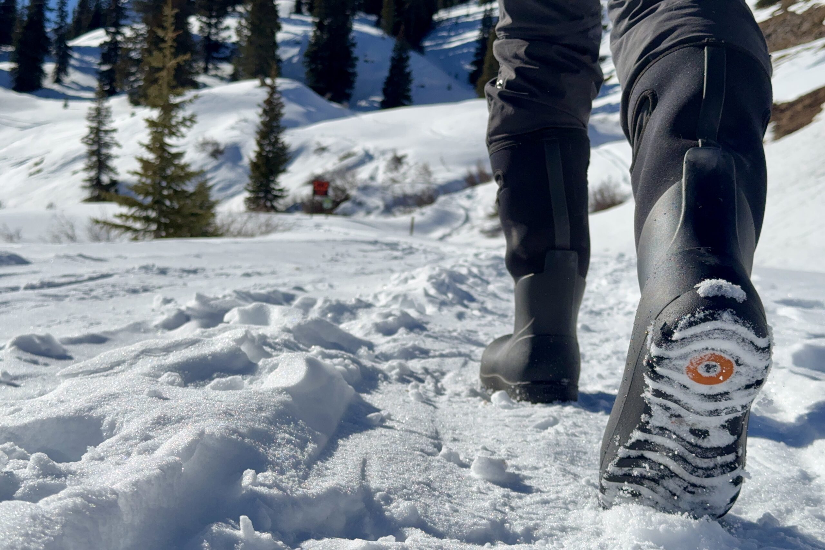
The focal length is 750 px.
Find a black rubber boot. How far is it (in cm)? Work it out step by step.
Pixel: (693, 286)
Endpoints: (676, 510), (709, 45)
Span in the image = √((709 − 676)² + (510 − 45)²) = 466 px
True span ≈ 44.0 cm
Depth = focal length × true span / span in the image = 750 × 44.0 / 466 = 70.8 cm
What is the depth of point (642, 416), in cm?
69.7
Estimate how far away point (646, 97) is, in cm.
82.3
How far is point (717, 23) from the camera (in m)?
0.79
